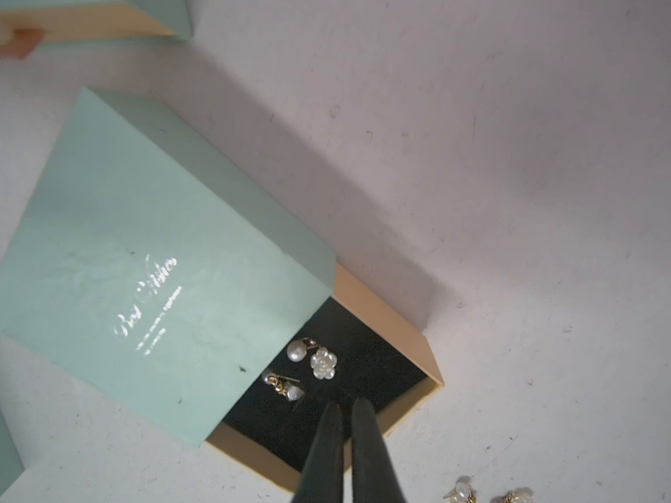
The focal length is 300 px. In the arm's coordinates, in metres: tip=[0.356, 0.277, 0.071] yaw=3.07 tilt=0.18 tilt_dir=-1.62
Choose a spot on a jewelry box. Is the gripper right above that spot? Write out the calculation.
Jewelry box: at (155, 254)
Where the gripper would land: (328, 336)
Error right in the image ≈ -0.058 m
Error up in the image ≈ 0.044 m
Image right, in the arm's axes = (cos(yaw), sin(yaw)) = (cos(3.07), sin(3.07)) = (-0.997, 0.072)
Image up, in the arm's axes = (-sin(yaw), cos(yaw)) = (-0.072, -0.997)
Move = error right × image right + error up × image up = -0.058 × (-0.997, 0.072) + 0.044 × (-0.072, -0.997) = (0.055, -0.048) m
Target = tip + move = (0.356, 0.277) + (0.055, -0.048) = (0.411, 0.229) m
Length of the move = √(0.055² + (-0.048)²) = 0.073 m
Lined up (within 0.02 m)? 0.073 ≥ 0.02, so no
